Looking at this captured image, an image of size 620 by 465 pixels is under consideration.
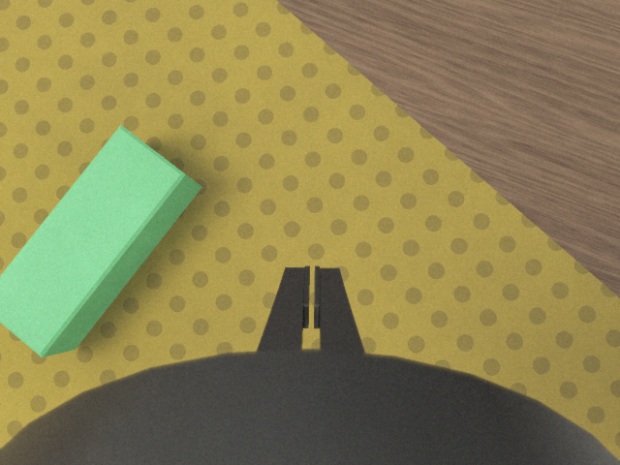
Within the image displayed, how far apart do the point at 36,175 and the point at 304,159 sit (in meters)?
0.13

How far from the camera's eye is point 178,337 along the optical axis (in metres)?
0.24

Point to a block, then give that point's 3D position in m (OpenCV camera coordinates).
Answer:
(92, 244), at (-0.089, 0.005, 0.218)

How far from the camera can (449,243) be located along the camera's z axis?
24.1 centimetres

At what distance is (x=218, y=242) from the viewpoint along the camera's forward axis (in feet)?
0.81

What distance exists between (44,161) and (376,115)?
15.9cm

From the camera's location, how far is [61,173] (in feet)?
0.83

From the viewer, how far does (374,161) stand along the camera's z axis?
0.808 ft

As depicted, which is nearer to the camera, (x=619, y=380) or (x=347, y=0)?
(x=619, y=380)

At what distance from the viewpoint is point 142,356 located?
0.24m

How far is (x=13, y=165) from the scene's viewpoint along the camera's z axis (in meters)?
0.26

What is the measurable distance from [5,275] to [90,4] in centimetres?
13.7

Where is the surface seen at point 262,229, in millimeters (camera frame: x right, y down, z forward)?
(-22, -2, 246)

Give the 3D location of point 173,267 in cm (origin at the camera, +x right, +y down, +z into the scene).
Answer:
(-6.3, 1.6, 24.6)

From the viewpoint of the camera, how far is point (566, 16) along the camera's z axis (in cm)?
24.9

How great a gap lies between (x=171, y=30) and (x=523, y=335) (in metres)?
0.22
